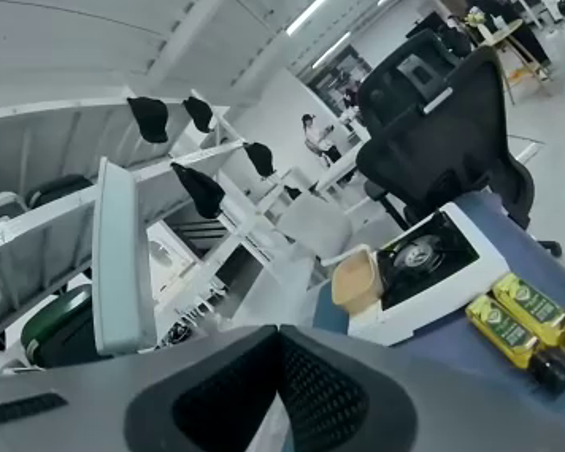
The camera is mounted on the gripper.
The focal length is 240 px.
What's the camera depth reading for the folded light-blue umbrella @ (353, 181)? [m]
I don't see a folded light-blue umbrella.
